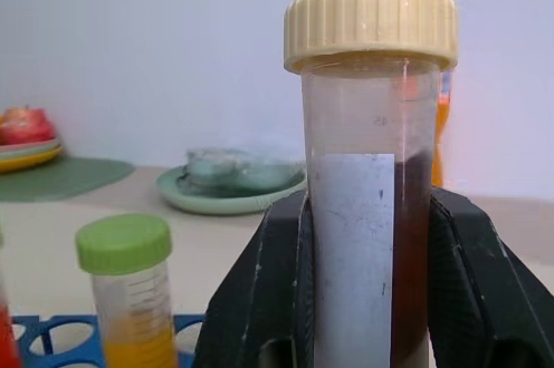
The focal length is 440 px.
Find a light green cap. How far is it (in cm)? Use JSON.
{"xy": [120, 245], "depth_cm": 16.0}
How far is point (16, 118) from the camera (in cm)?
72.3
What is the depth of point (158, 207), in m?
0.537
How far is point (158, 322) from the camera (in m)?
0.175
